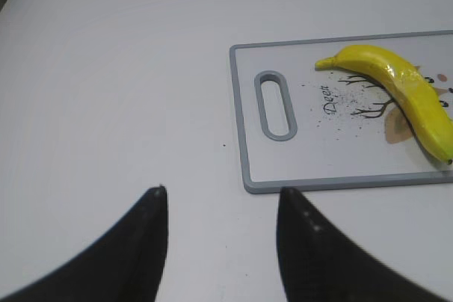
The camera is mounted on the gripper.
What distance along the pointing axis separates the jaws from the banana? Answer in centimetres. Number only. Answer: 29.9
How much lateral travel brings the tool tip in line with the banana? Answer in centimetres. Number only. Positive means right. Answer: 20.9
